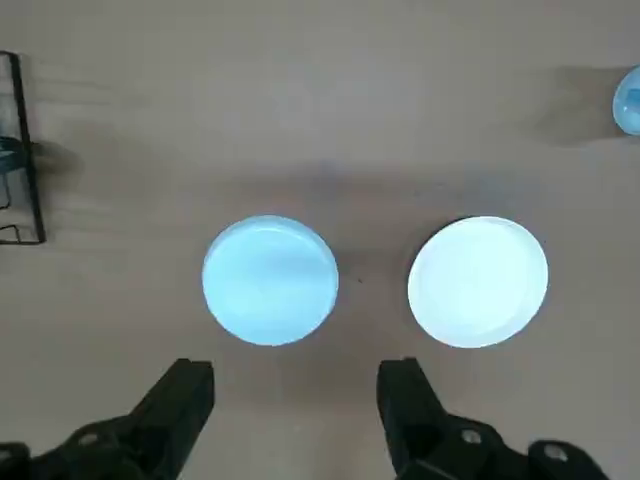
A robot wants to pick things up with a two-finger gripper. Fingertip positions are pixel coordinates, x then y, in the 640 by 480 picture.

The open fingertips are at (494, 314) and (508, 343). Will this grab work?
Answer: Yes

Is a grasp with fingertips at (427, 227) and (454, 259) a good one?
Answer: Yes

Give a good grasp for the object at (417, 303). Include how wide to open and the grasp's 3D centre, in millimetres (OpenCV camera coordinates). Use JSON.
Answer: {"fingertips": [[431, 215], [461, 262]], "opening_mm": 79, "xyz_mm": [163, -6, 509]}

